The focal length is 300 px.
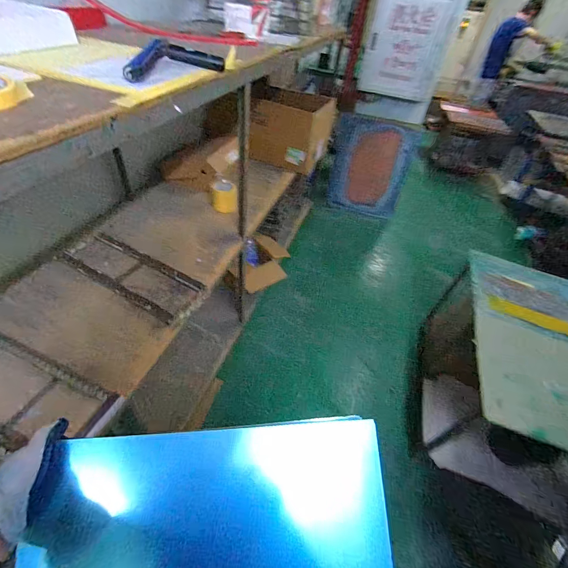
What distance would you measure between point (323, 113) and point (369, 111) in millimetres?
976

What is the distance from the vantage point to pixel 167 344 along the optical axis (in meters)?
0.872

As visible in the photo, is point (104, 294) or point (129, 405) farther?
point (104, 294)

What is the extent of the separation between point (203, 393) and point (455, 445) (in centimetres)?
109.8

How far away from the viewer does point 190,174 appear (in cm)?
141.0

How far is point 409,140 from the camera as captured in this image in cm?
248.0

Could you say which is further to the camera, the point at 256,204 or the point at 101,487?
the point at 256,204

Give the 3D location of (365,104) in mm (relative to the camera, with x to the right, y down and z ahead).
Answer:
(633, -1387, 2288)

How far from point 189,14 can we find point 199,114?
0.443m

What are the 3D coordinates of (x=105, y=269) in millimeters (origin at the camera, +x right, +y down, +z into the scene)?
(-609, -50, 1010)

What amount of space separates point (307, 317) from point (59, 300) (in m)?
1.264

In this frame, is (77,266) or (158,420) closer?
(77,266)

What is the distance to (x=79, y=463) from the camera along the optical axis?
59.2cm

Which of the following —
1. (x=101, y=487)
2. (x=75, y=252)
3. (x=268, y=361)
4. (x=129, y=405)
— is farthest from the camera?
(x=268, y=361)

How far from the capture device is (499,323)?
1.104 metres

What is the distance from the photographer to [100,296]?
924 mm

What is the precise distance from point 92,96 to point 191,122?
1.159m

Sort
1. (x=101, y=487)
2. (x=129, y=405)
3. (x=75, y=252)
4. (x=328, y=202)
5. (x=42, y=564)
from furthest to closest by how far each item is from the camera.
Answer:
(x=328, y=202), (x=75, y=252), (x=129, y=405), (x=101, y=487), (x=42, y=564)

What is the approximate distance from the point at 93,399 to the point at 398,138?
2.744m

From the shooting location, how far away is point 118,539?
1.598 feet

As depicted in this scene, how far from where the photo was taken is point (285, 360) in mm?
1633

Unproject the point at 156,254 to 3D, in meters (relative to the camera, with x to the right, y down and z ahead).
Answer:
(-0.474, -0.109, 1.103)

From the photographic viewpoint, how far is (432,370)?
61.44 inches
